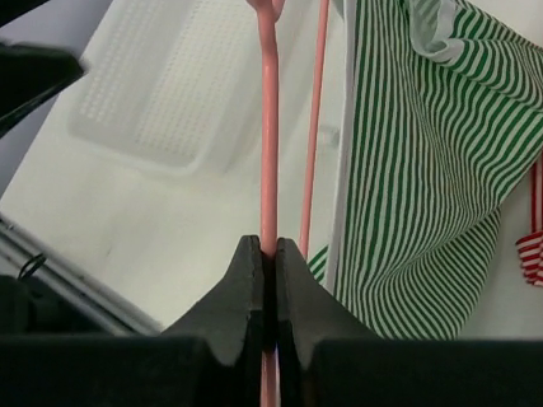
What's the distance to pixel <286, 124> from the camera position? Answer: 660 mm.
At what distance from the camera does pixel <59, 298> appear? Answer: 713 mm.
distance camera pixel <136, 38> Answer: 745 mm.
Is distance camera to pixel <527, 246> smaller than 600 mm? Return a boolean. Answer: True
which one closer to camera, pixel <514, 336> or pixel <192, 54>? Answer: Pixel <514, 336>.
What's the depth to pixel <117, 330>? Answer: 672 mm.
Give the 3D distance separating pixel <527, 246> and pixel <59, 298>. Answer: 604 mm.
